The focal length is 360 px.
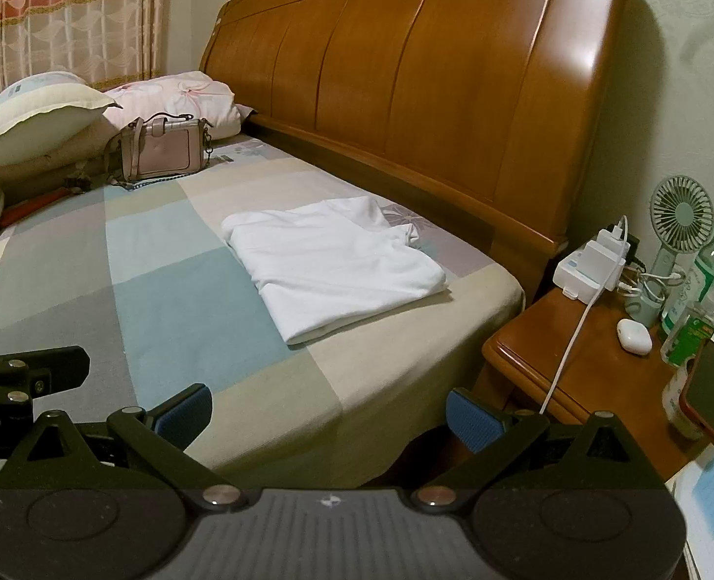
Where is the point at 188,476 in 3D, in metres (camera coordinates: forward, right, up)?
(0.057, -0.031, -0.035)

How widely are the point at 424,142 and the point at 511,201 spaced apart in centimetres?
18.9

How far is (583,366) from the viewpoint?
1.031 ft

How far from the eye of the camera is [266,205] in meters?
0.620

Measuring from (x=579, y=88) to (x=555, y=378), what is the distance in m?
0.348

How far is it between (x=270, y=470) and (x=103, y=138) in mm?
910

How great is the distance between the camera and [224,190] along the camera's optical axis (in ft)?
2.208

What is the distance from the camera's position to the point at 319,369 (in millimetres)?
331

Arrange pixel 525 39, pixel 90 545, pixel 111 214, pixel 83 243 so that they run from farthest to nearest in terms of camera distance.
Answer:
pixel 111 214
pixel 83 243
pixel 525 39
pixel 90 545

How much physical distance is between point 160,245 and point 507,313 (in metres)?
0.501

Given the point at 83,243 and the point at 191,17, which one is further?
the point at 191,17

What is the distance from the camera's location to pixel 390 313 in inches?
15.61

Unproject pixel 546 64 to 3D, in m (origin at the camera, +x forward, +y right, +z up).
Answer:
(0.369, 0.255, 0.299)

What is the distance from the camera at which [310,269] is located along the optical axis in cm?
43.0

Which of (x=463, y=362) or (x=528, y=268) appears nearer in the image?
(x=463, y=362)

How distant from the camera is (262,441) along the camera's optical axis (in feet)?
0.887

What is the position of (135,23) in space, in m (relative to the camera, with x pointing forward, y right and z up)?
(1.420, -1.258, 1.606)

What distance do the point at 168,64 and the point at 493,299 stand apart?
2.223 m

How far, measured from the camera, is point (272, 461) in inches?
10.90

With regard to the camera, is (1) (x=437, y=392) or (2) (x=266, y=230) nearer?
(1) (x=437, y=392)

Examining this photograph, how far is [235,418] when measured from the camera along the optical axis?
0.280 meters

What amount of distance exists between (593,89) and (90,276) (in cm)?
71.3

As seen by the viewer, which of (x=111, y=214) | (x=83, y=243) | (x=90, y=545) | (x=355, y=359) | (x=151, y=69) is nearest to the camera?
(x=90, y=545)
